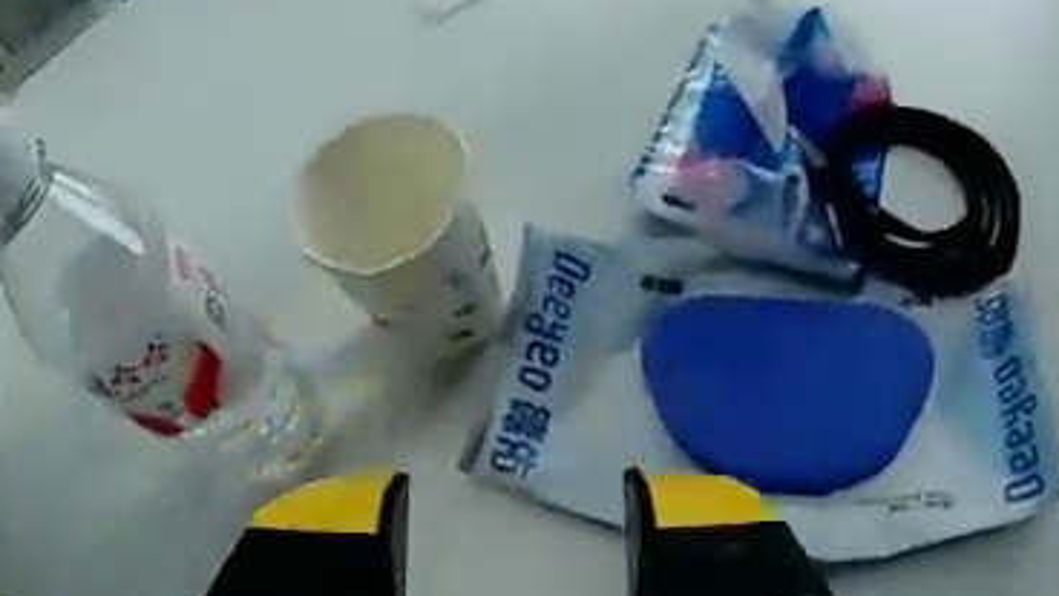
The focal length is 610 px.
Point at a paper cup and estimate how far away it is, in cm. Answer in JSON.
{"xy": [389, 220], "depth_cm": 24.0}
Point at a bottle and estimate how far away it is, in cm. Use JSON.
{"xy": [113, 300], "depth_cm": 14.3}
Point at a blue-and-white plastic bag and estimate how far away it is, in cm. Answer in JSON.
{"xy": [976, 464], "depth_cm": 14.6}
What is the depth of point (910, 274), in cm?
19.8
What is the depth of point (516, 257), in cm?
27.1
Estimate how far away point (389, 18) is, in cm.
45.1
